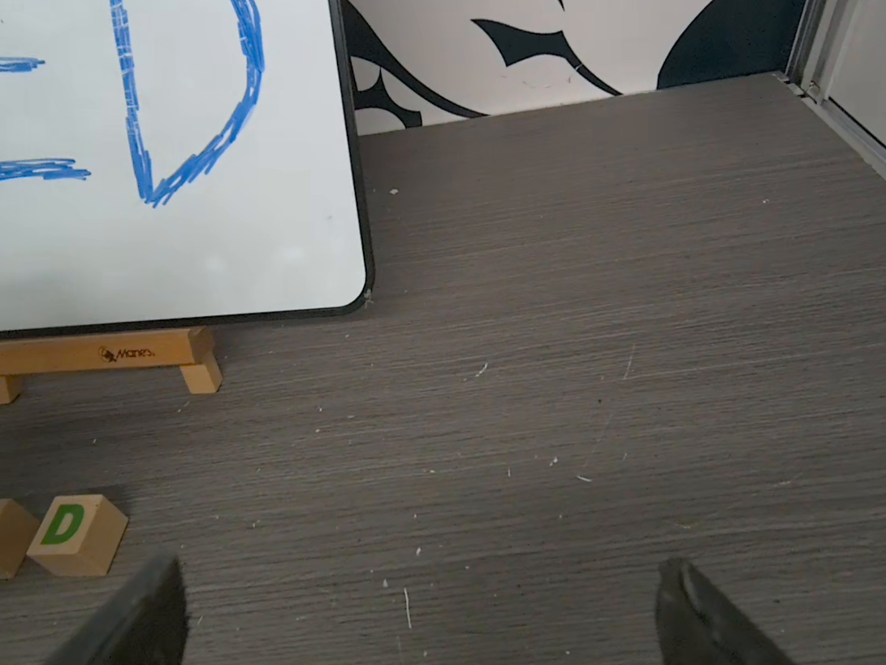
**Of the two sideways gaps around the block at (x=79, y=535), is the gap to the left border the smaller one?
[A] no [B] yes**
B

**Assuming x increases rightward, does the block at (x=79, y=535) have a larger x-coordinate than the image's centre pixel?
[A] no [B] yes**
A

